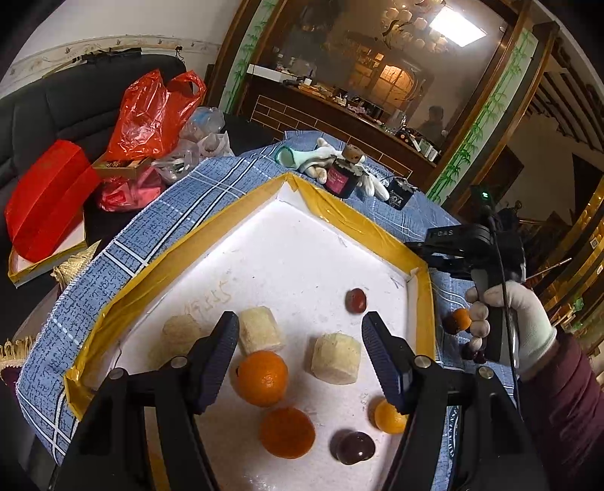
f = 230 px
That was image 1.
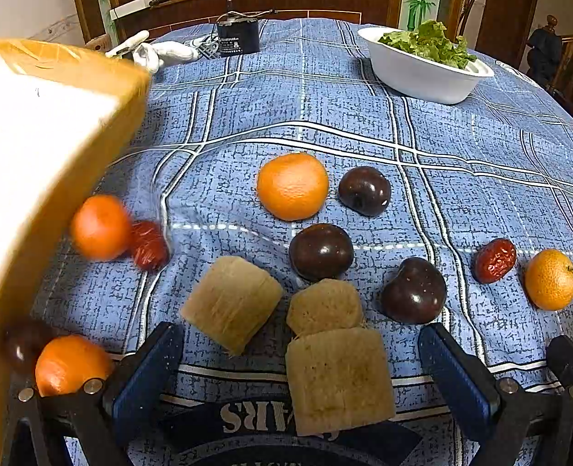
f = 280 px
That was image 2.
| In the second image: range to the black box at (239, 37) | 12.0 inches |
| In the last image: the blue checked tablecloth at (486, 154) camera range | 7.3 inches |
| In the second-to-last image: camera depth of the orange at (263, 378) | 4.6 inches |
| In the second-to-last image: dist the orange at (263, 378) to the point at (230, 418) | 1.7 inches |
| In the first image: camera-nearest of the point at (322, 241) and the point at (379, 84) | the point at (322, 241) |
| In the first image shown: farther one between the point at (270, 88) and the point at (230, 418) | the point at (270, 88) |
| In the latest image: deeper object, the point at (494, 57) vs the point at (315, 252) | the point at (494, 57) |
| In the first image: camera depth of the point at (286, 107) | 42.4 inches |
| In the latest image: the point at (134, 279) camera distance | 4.9 inches |
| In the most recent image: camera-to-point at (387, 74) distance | 9.1 inches |
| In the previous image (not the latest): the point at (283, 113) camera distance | 43.4 inches |
